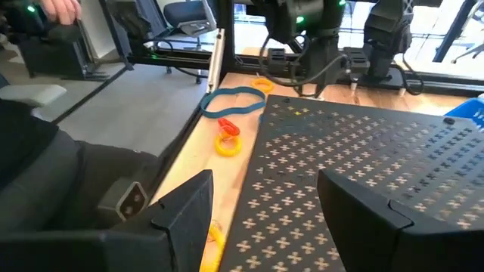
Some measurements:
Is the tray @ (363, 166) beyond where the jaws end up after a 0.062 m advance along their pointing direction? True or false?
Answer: true
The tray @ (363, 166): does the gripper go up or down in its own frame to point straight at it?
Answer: down
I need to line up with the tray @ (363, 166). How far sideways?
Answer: right 9 cm
